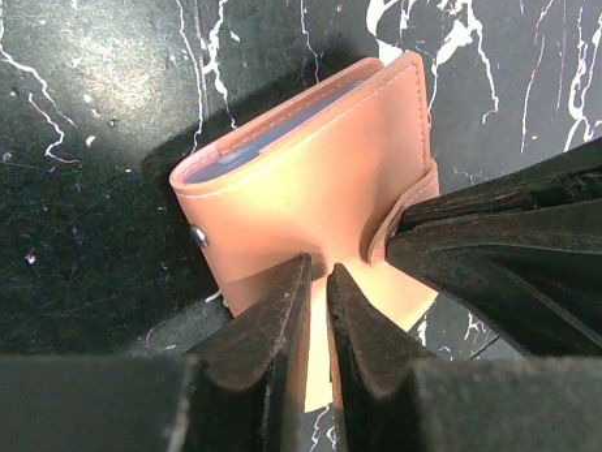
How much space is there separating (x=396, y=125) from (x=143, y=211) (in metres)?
0.072

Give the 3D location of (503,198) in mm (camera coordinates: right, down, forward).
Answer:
(54, -7, 134)

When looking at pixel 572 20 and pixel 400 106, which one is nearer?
pixel 400 106

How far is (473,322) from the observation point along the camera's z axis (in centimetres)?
28.1

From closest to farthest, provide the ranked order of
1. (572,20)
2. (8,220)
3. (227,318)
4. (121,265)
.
(8,220)
(121,265)
(227,318)
(572,20)

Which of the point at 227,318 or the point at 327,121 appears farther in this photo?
the point at 227,318

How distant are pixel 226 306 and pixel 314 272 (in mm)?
31

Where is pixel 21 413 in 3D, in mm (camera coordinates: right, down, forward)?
(-18, 12, 33)

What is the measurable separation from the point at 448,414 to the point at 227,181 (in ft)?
0.303

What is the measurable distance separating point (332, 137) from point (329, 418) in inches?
5.67

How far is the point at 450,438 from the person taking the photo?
3.1 cm

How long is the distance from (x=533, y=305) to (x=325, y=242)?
58 millimetres

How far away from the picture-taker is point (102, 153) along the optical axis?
11.4 centimetres

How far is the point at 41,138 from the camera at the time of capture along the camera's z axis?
4.13 inches

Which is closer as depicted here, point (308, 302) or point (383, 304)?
point (308, 302)

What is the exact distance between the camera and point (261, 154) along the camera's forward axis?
122mm

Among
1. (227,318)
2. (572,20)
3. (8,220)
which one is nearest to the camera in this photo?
(8,220)

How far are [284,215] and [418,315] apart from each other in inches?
3.57

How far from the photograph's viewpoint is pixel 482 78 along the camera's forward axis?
0.191m

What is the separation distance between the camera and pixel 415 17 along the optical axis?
0.509 feet

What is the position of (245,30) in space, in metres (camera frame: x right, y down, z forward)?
(-0.013, -0.047, 0.122)

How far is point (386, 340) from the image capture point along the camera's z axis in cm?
8.7

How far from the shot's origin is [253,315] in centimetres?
10.1
